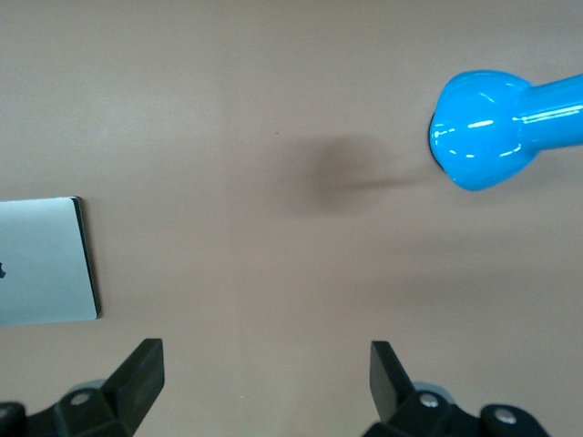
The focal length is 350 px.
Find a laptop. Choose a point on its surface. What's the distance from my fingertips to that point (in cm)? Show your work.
Where the fingertips would meet: at (270, 348), depth ≈ 16.4 cm
Laptop: at (46, 266), depth ≈ 58.2 cm
Forward = object depth - fingertip depth = 58.2 - 16.4 = 41.8 cm
Right of the fingertips ≈ -40.2 cm
Down from the fingertips ≈ 1.8 cm
Total distance = √(forward² + right² + down²) = √(41.8² + (-40.2)² + 1.8²) = 58.0 cm
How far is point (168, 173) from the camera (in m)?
0.566
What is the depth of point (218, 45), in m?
0.535
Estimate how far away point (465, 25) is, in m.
0.533
